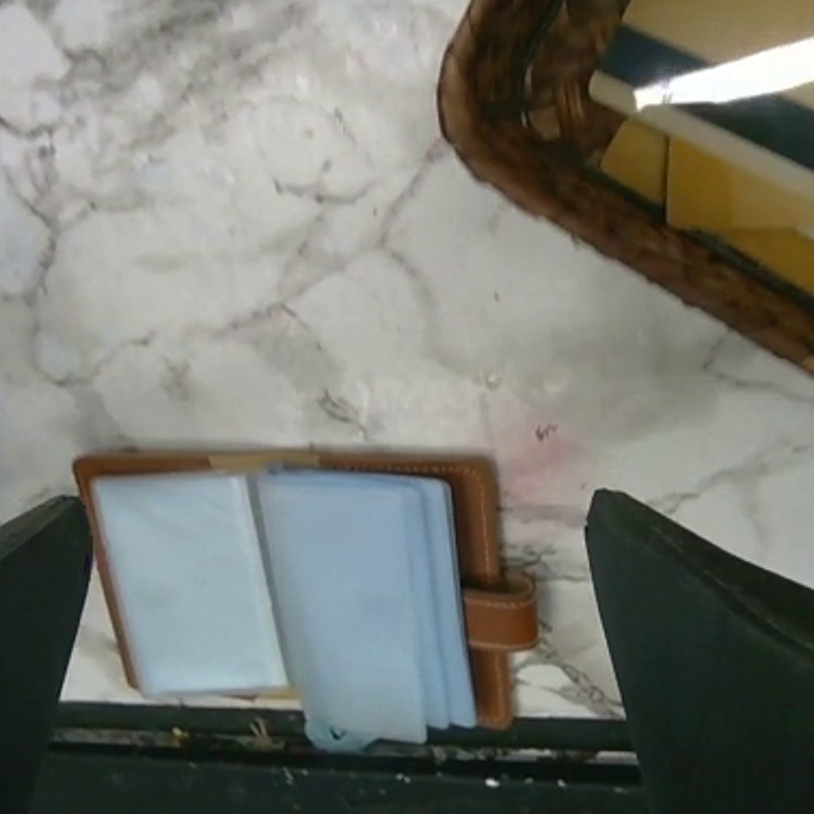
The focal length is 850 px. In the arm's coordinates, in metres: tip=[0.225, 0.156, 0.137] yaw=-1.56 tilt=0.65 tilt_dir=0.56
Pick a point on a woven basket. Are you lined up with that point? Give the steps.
Woven basket: at (538, 117)
Spot straight below the gripper: (499, 344)
Offset right in the image ≈ 0.011 m
Offset up in the image ≈ 0.065 m
Image right, in the arm's axes = (cos(yaw), sin(yaw)) = (cos(-1.56), sin(-1.56)) = (0.011, -1.000)
Image up, in the arm's axes = (-sin(yaw), cos(yaw)) = (1.000, 0.011)
Move = offset right × image right + offset up × image up = 0.011 × (0.011, -1.000) + 0.065 × (1.000, 0.011) = (0.065, -0.010) m
Goal = tip + move = (0.225, 0.156) + (0.065, -0.010) = (0.290, 0.146) m
Distance to move = √(0.065² + (-0.010)²) = 0.066 m
Lined up (within 0.02 m)? 0.066 ≥ 0.02, so no
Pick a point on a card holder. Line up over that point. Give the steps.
Card holder: at (301, 581)
Spot straight below the gripper: (499, 344)
Offset right in the image ≈ -0.061 m
Offset up in the image ≈ -0.084 m
Image right, in the arm's axes = (cos(yaw), sin(yaw)) = (cos(-1.56), sin(-1.56)) = (0.011, -1.000)
Image up, in the arm's axes = (-sin(yaw), cos(yaw)) = (1.000, 0.011)
Move = offset right × image right + offset up × image up = -0.061 × (0.011, -1.000) + (-0.084) × (1.000, 0.011) = (-0.085, 0.060) m
Goal = tip + move = (0.225, 0.156) + (-0.085, 0.060) = (0.140, 0.216) m
Distance to move = √((-0.085)² + 0.060²) = 0.104 m
Lined up before moving (within 0.02 m)? 0.104 ≥ 0.02, so no
